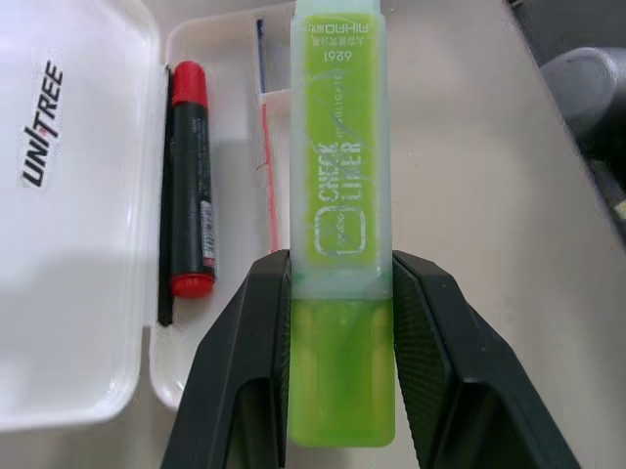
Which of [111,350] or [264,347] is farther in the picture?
[111,350]

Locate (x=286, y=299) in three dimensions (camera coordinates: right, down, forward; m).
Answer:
(-0.005, 0.013, 0.076)

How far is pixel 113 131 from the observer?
6.31 inches

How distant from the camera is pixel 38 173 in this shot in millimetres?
124

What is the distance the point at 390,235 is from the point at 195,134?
0.115 m

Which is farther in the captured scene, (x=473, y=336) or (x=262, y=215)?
(x=262, y=215)

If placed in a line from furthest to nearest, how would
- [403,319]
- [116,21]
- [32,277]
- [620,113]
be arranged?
1. [620,113]
2. [116,21]
3. [32,277]
4. [403,319]

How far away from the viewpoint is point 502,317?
15.0cm

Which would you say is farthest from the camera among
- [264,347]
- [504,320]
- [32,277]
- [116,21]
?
[116,21]

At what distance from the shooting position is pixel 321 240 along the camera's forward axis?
90 mm

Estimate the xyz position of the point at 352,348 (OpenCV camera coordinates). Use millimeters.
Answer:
(9, 26, 89)

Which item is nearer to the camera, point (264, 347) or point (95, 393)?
point (264, 347)

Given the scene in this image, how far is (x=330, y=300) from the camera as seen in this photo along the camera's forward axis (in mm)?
89

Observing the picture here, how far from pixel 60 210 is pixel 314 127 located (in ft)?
0.304

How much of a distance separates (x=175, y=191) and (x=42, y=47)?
69 millimetres

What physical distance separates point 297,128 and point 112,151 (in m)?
0.099

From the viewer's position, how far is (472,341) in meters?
0.063

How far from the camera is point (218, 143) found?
187 millimetres

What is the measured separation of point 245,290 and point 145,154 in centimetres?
11.8

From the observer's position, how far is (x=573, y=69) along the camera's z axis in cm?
32.7

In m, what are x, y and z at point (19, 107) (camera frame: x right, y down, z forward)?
(-0.096, -0.042, 0.124)

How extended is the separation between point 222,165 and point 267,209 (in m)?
0.034

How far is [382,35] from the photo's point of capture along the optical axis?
99 millimetres
